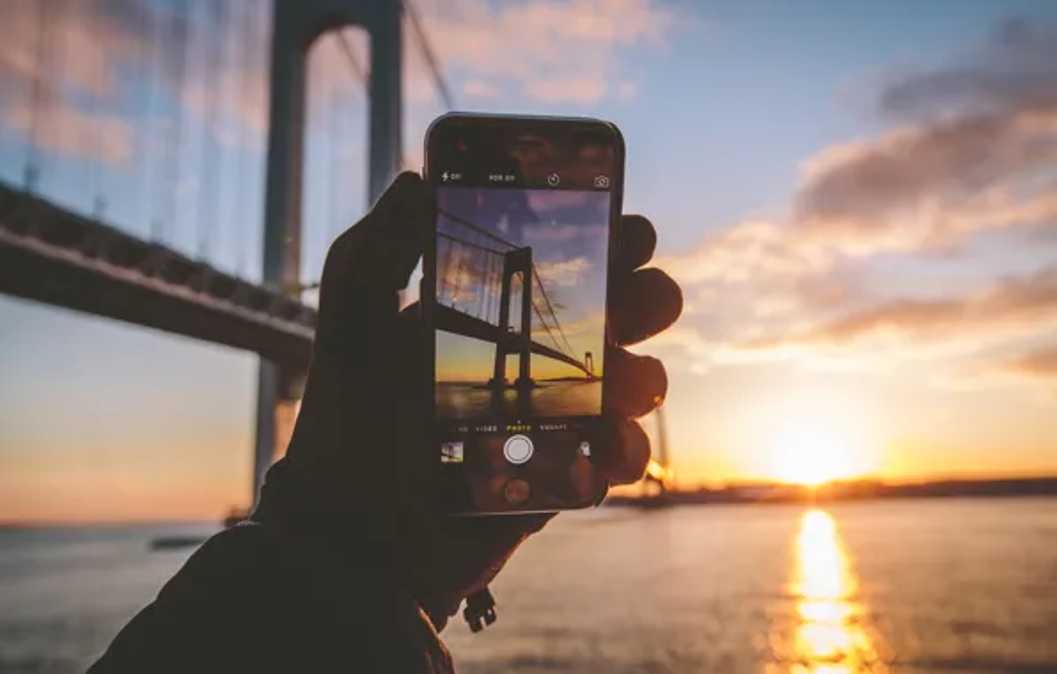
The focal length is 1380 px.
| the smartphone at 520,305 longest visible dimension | 13.7 cm. |
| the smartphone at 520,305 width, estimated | 6.4 cm. |
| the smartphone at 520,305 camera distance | 48.0 cm. |
